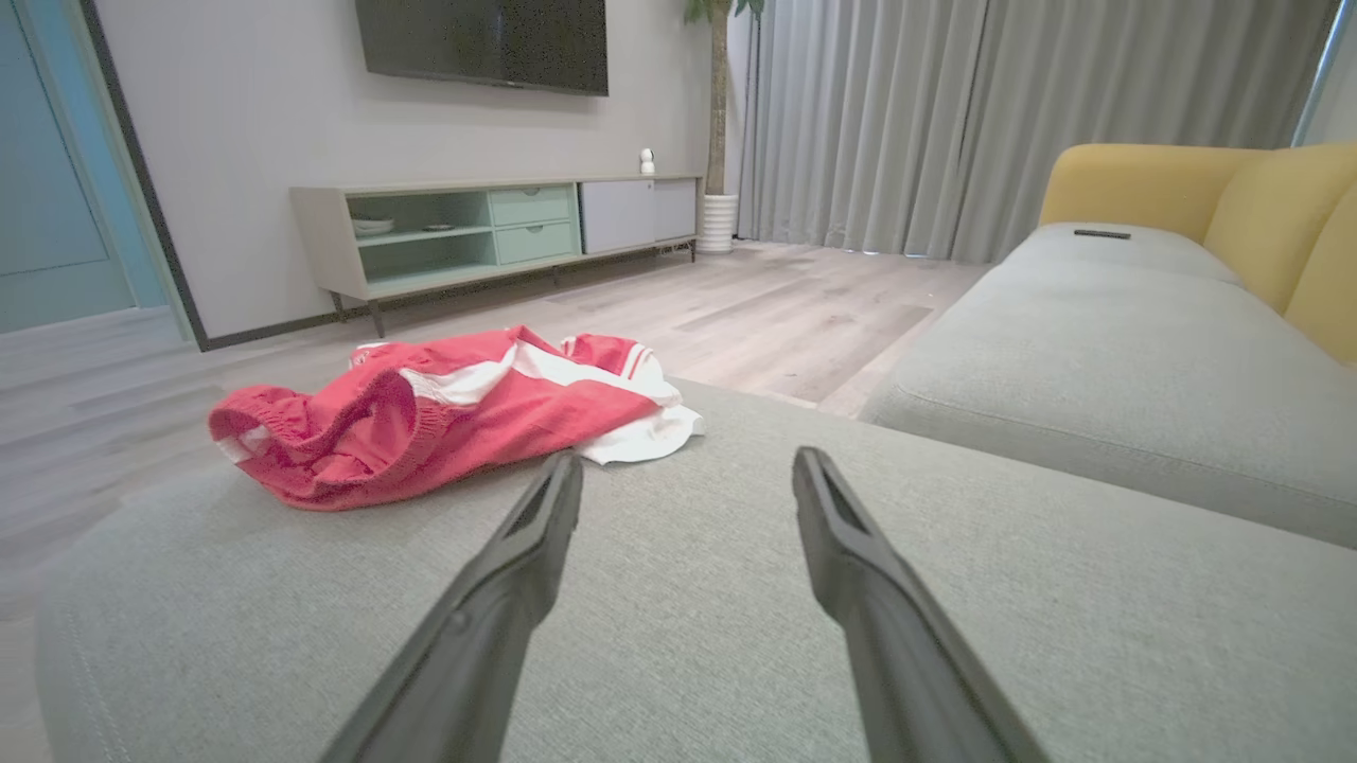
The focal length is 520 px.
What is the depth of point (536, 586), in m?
0.083
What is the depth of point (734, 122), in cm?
381.1
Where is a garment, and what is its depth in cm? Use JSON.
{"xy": [440, 409], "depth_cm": 32.8}
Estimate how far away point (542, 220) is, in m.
2.314
